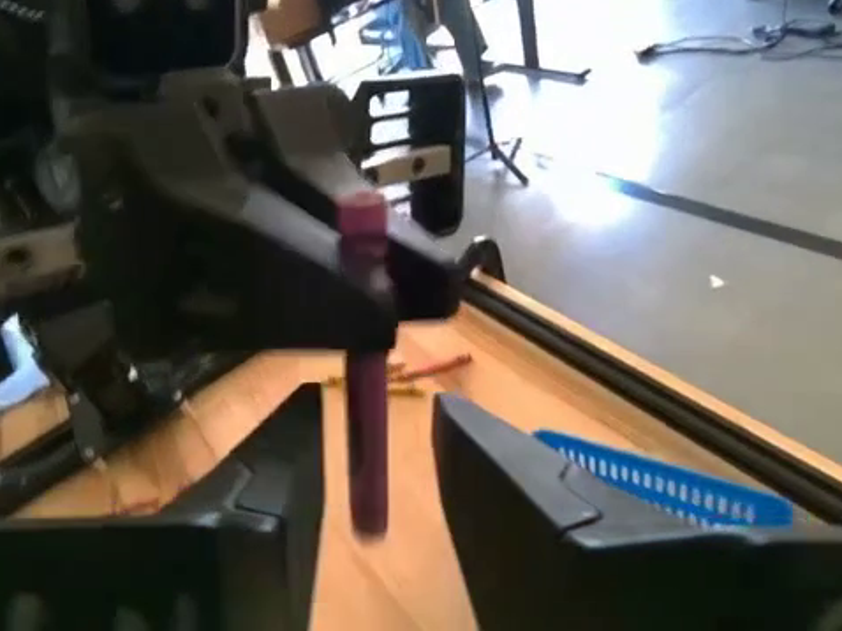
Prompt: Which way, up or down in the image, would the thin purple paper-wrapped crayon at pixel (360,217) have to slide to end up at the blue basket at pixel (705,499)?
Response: Down

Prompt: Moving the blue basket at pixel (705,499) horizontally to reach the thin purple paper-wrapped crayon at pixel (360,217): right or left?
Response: Left

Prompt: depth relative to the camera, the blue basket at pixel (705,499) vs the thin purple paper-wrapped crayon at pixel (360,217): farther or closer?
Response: Farther

